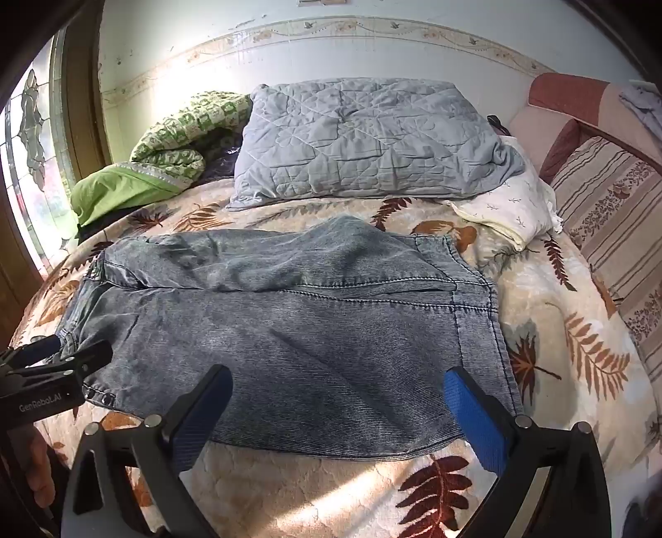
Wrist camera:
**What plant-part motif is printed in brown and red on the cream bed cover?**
Leaves

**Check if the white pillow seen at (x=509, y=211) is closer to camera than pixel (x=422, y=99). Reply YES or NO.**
YES

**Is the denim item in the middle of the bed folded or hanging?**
Folded

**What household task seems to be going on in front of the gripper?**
Folding clothes

